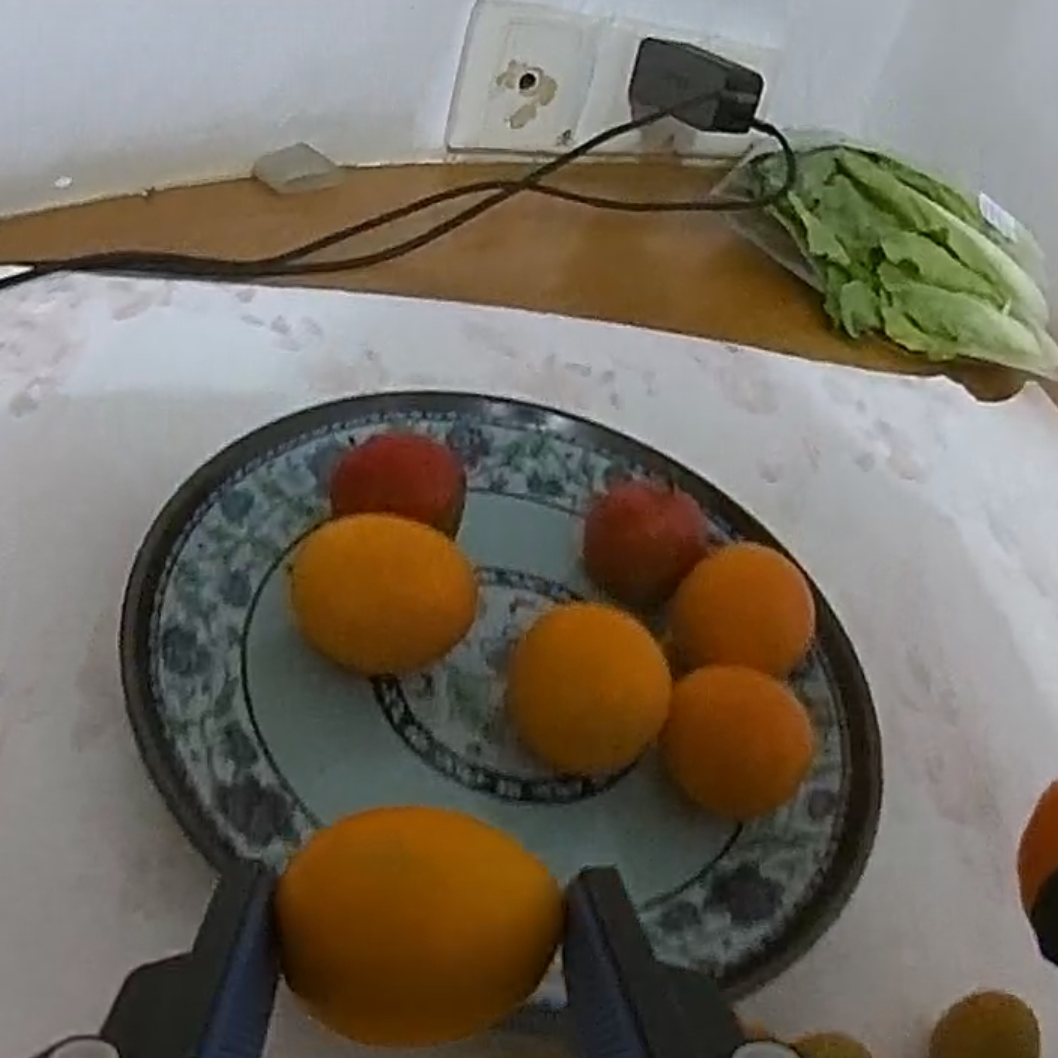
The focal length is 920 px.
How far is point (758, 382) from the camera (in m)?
0.340
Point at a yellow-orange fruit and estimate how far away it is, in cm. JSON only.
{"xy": [417, 926], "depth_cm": 10.4}
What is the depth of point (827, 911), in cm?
16.7
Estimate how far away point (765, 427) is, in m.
0.317
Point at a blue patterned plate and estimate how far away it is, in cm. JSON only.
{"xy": [214, 738], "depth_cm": 17.8}
